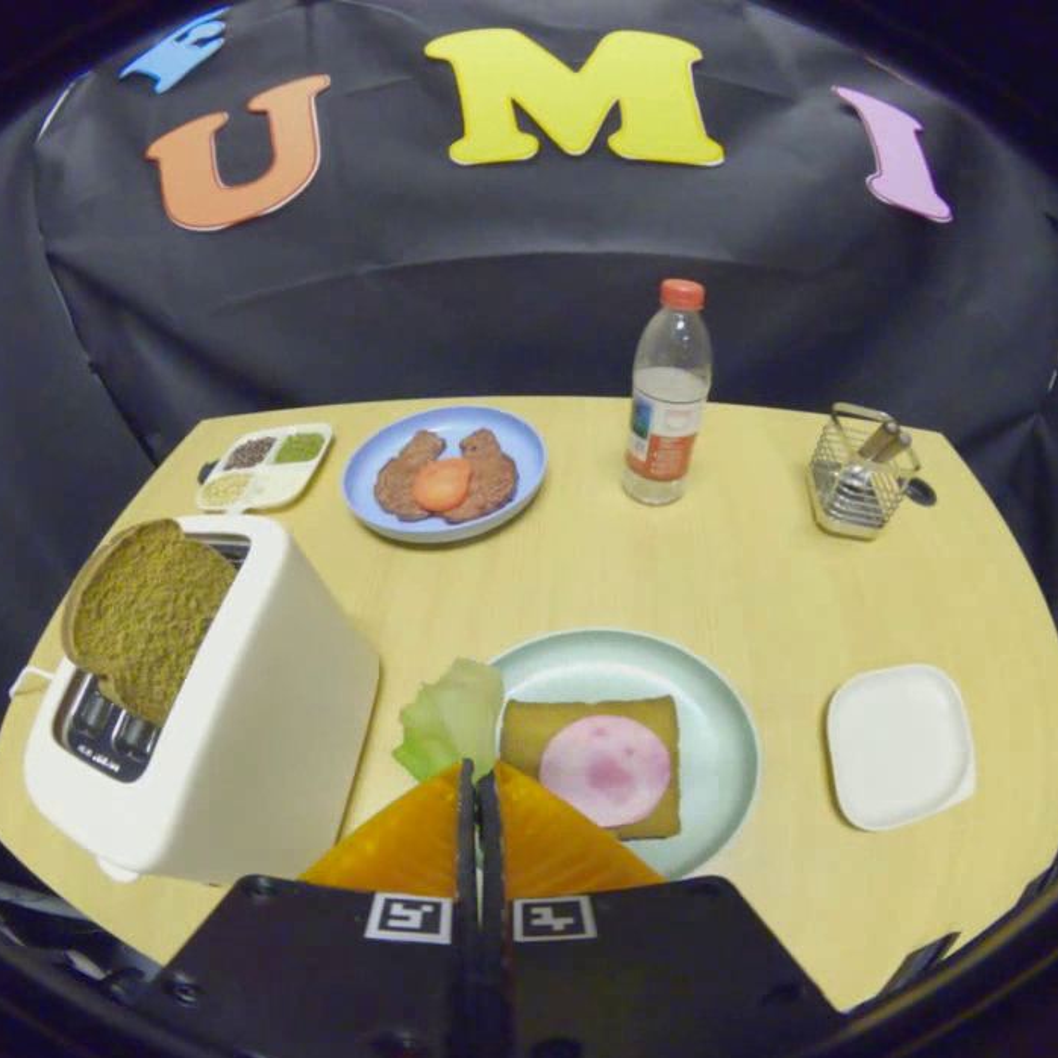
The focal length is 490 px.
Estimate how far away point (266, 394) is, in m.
0.696
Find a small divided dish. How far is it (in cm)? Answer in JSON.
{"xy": [270, 460], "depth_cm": 51.7}
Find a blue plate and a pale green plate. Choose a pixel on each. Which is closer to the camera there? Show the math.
Blue plate: pixel (452, 422), depth ≈ 52.3 cm
Pale green plate: pixel (579, 664), depth ≈ 31.6 cm
Depths: 31.6 < 52.3
Closer to the camera: pale green plate
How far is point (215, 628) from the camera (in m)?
0.171
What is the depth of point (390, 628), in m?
0.368
